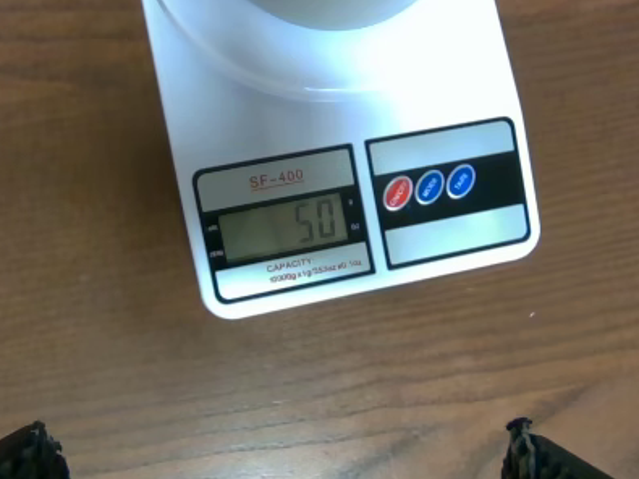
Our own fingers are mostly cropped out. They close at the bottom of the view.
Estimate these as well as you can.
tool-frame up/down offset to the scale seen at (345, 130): 1.3 inches up.
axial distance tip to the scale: 6.0 inches.
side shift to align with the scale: 1.0 inches to the right.
